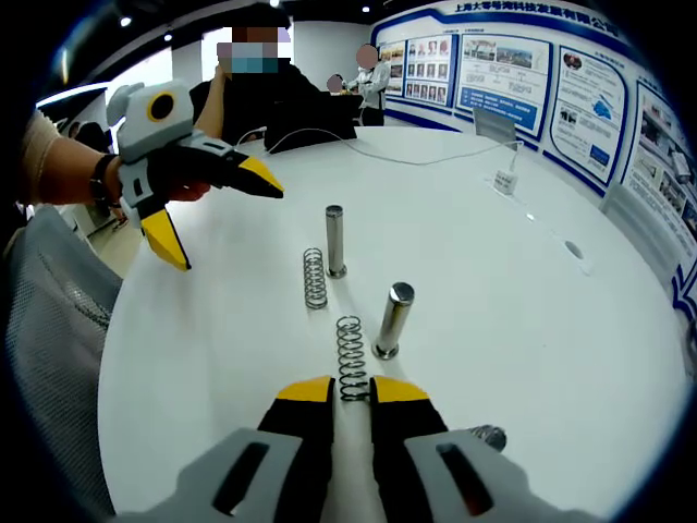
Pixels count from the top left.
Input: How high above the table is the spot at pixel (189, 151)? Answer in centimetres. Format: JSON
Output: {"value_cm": 10.3}
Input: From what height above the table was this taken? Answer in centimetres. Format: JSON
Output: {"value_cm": 13.4}
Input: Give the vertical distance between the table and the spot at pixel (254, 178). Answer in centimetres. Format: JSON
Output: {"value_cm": 6.9}
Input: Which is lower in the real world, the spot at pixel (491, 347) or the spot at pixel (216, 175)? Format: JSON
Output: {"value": "spot at pixel (491, 347)"}
